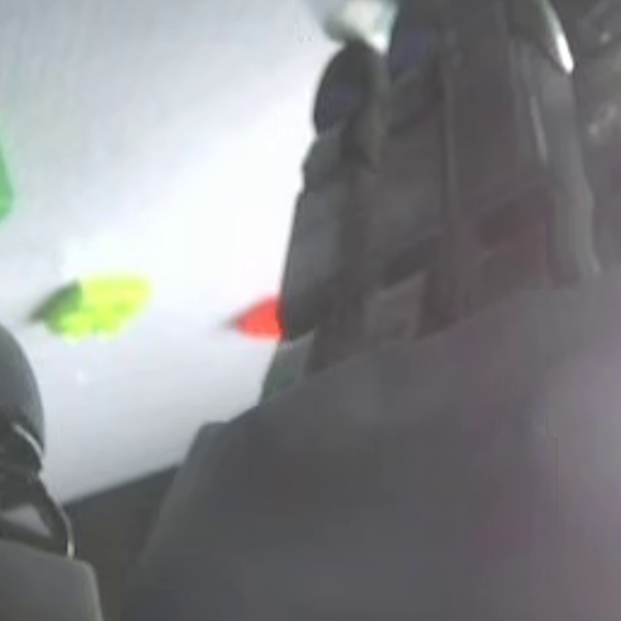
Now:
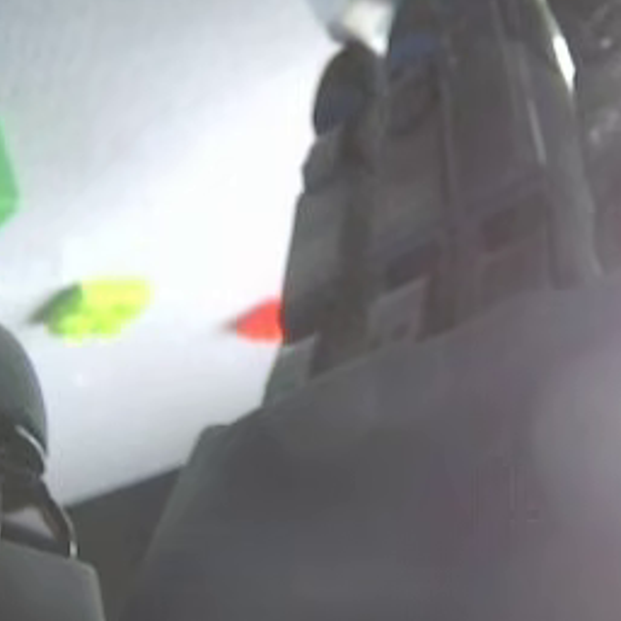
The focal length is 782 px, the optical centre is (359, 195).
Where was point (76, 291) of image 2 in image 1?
[75, 289]
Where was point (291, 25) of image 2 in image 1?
[287, 23]
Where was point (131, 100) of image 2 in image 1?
[127, 98]
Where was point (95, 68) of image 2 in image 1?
[90, 67]
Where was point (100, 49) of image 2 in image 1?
[95, 48]
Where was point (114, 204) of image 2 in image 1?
[112, 202]
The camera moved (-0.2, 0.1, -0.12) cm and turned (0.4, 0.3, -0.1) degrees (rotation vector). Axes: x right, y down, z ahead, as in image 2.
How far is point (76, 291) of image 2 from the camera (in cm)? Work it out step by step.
In image 1: (75, 289)
Lens distortion: small
Corrected for the turn = (75, 289) rotated by (-0.4, -0.3, 0.1) degrees = (70, 294)
Shift in x = 70 - 76 = -6 px, too small to triangulate
Depth ≈ 30.3 cm
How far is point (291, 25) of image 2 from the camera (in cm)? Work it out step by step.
In image 1: (287, 23)
Lens distortion: small
Corrected for the turn = (287, 23) rotated by (-0.4, -0.3, 0.1) degrees = (283, 29)
Shift in x = 283 - 291 = -8 px, too small to triangulate
Depth ≈ 22.3 cm
